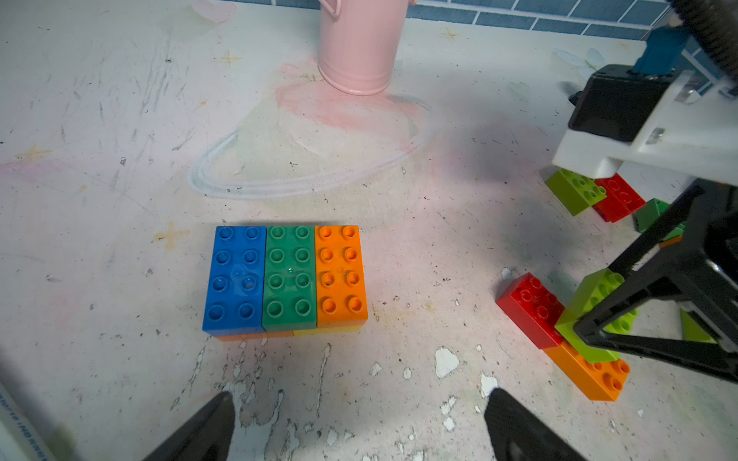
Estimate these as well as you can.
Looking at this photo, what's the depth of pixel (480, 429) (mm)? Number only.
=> 181
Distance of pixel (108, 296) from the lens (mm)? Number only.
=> 181
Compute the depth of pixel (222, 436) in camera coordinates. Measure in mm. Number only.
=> 84
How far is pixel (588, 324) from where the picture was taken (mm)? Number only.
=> 161
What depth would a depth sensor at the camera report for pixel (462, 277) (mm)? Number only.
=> 228
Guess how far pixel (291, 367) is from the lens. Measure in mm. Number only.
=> 179
